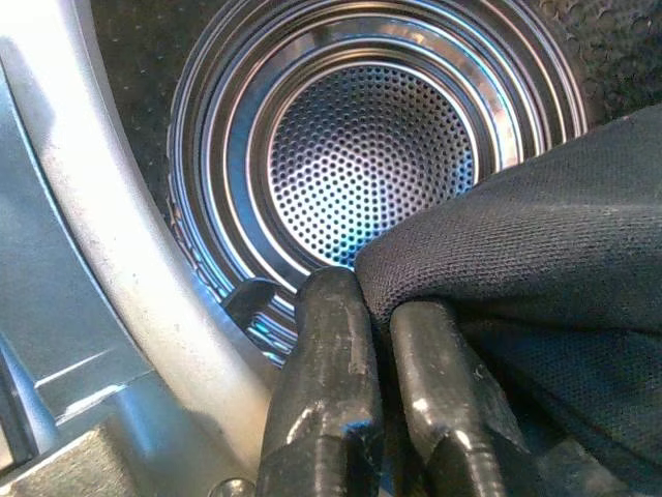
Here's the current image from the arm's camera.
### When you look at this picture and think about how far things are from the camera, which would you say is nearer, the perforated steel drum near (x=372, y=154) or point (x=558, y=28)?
Point (x=558, y=28), by the look of it.

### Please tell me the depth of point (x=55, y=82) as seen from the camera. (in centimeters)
Its depth is about 11.2 centimeters.

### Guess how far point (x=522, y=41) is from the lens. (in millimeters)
It's about 554 millimeters away.

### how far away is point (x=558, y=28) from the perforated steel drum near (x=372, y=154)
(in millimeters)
About 279 millimeters, straight-line.

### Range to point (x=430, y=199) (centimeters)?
Close to 64.0 centimeters.

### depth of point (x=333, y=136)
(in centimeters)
Somewhere near 62.8 centimeters.

